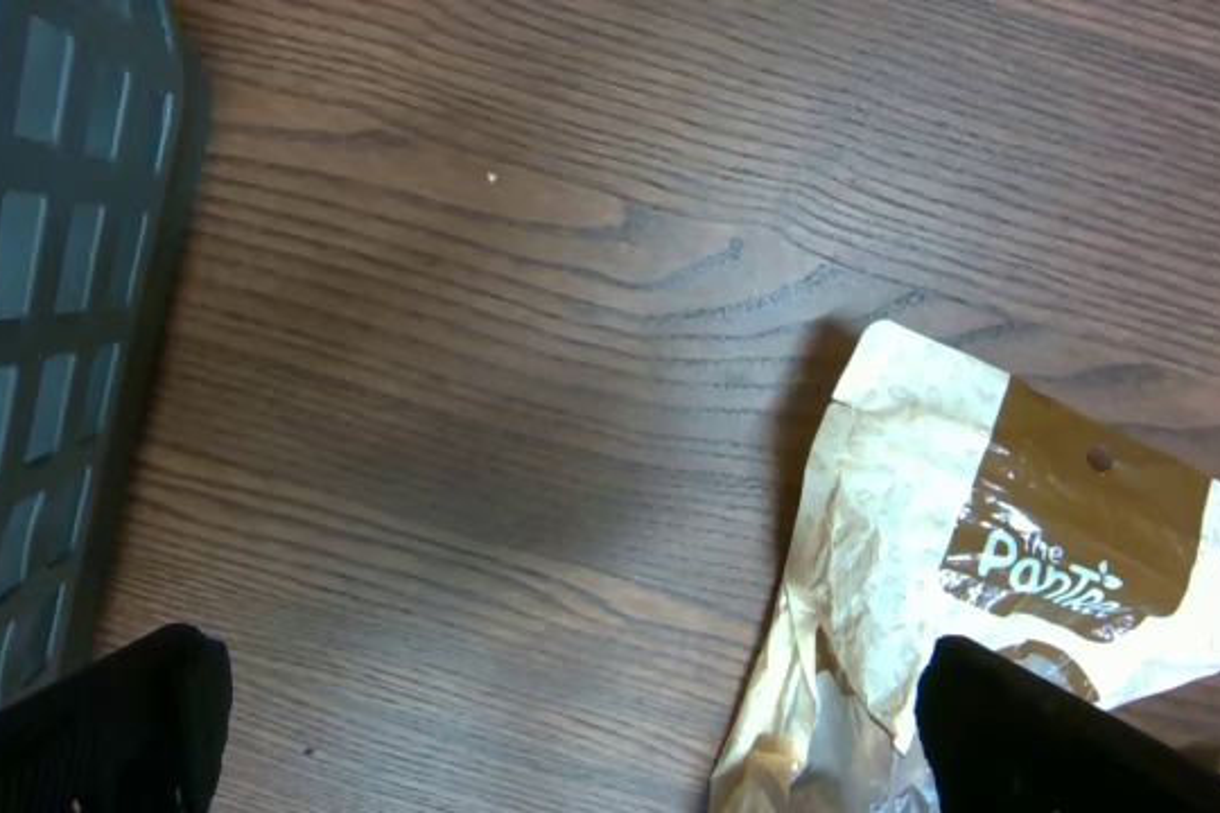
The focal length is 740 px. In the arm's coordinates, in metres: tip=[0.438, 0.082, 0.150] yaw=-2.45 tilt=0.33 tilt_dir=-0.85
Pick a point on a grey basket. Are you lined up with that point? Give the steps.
Grey basket: pixel (16, 98)
Spot straight below the gripper: (566, 449)
Gap right in the image ≈ -0.102 m
Gap up in the image ≈ 0.084 m
Image right, in the arm's axes = (cos(yaw), sin(yaw)) = (cos(-2.45), sin(-2.45)) = (-0.770, -0.638)
Image up, in the arm's axes = (-sin(yaw), cos(yaw)) = (0.638, -0.770)
Move = gap right * image right + gap up * image up = -0.102 * (-0.770, -0.638) + 0.084 * (0.638, -0.770) = (0.132, 0.000) m
New position = tip + move = (0.438, 0.082) + (0.132, 0.000) = (0.570, 0.082) m
Distance to move = sqrt(0.132^2 + 0.000^2) = 0.132 m
Lined up (within 0.02 m)? 0.132 >= 0.02, so no
